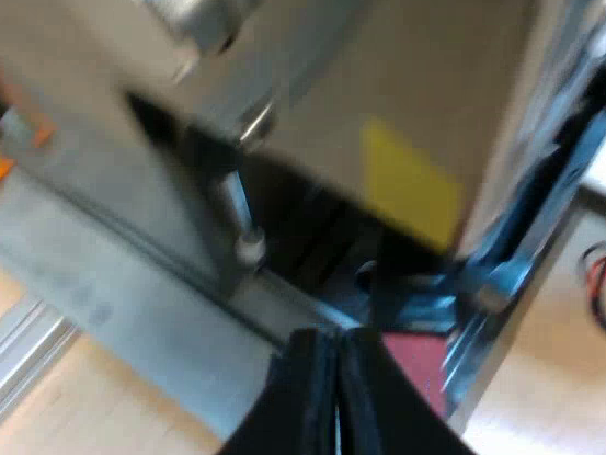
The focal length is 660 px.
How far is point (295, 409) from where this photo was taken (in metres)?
0.088

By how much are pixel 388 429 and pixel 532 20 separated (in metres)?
0.062

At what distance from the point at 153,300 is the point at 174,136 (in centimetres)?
14.1

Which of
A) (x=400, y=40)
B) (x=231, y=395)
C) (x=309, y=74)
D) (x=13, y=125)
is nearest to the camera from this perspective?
(x=400, y=40)

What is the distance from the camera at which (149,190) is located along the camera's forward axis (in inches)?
15.13

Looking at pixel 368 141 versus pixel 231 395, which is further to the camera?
pixel 231 395

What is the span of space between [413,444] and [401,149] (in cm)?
8.2

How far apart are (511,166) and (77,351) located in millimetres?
323

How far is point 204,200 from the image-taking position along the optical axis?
28.4 cm

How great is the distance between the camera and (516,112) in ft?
0.384

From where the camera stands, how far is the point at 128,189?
0.383m

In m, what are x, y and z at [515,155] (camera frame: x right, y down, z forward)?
(0.044, -0.015, 0.138)

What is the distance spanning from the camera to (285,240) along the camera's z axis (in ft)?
1.181

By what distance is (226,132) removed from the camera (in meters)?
0.196

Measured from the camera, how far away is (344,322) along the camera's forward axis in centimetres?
33.8

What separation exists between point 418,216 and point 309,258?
0.622 ft

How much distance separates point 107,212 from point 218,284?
8.3 centimetres

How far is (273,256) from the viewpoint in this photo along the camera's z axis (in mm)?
356

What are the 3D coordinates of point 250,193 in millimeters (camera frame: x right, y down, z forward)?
(-25, -16, 310)

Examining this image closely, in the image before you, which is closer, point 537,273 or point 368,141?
point 368,141

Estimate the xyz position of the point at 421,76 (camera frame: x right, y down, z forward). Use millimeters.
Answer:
(22, -28, 123)

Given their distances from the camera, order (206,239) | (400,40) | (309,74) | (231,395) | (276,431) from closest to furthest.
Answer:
(276,431) < (400,40) < (309,74) < (206,239) < (231,395)

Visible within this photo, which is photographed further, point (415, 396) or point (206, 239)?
point (206, 239)
